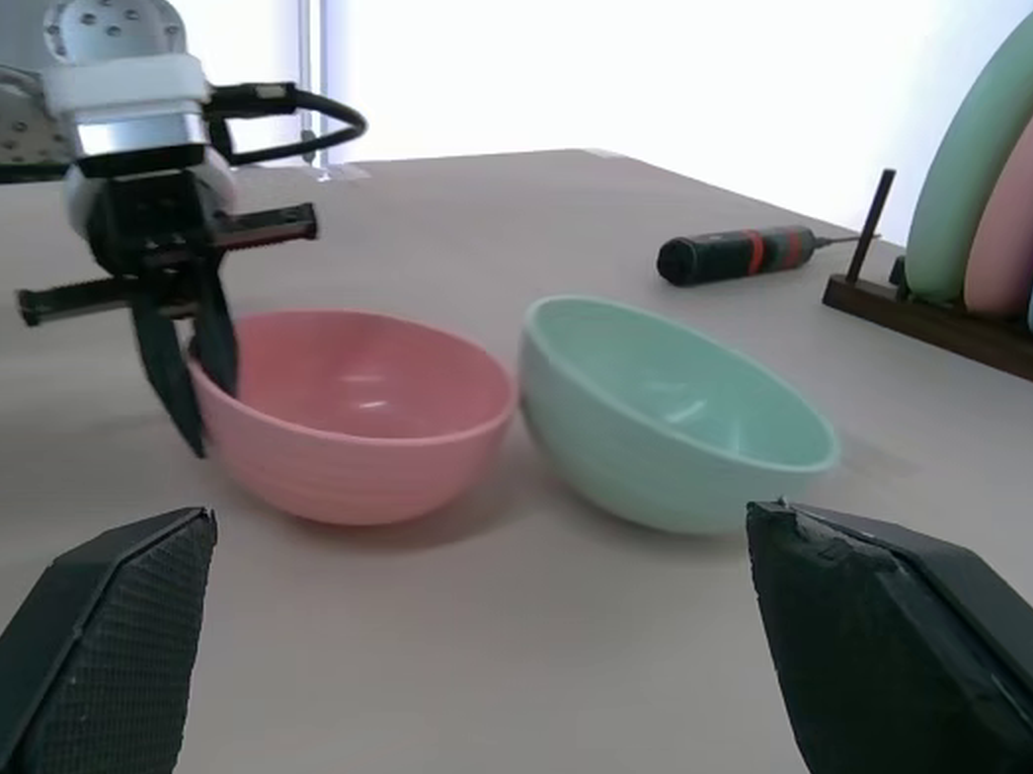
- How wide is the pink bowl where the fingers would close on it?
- 11.5cm, roughly.
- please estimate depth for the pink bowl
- I'd estimate 36.0cm.
